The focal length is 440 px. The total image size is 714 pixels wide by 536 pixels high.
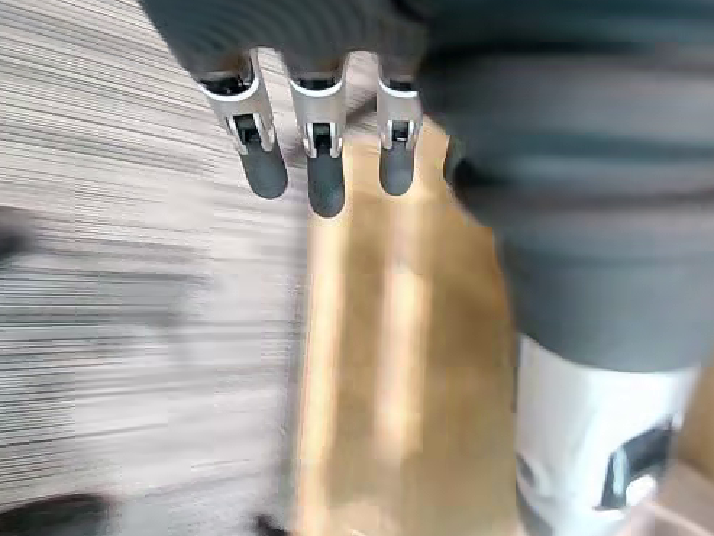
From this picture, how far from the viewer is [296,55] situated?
3.11 inches

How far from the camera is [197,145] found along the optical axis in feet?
1.838

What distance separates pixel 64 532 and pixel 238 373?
0.798 feet

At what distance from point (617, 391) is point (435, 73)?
6.9 cm

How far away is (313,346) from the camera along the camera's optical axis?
56.1 centimetres

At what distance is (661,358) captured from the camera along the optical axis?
0.253 feet

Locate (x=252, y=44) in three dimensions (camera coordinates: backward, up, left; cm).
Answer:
(-7.6, 3.9, 1.8)

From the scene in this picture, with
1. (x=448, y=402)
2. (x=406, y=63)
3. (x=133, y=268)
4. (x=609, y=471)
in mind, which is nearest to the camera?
(x=406, y=63)

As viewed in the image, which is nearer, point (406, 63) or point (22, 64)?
point (406, 63)

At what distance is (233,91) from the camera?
0.110 metres

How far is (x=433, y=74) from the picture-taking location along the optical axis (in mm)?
62

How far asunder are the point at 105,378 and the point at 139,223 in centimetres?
18.4

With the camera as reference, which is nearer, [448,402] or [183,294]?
[448,402]

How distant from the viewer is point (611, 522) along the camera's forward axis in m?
0.117

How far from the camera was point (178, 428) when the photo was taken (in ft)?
1.823

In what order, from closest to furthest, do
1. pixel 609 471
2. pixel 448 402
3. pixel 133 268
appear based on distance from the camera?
pixel 609 471, pixel 448 402, pixel 133 268

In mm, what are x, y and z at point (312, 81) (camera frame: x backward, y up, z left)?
(-109, 47, 11)

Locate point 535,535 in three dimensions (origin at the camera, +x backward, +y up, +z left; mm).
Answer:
(-131, -80, -53)

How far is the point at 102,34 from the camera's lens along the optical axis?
0.506m

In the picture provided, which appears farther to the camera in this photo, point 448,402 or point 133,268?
point 133,268

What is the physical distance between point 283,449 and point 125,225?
369mm

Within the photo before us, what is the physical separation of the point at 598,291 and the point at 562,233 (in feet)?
0.035

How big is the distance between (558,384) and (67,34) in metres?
0.610
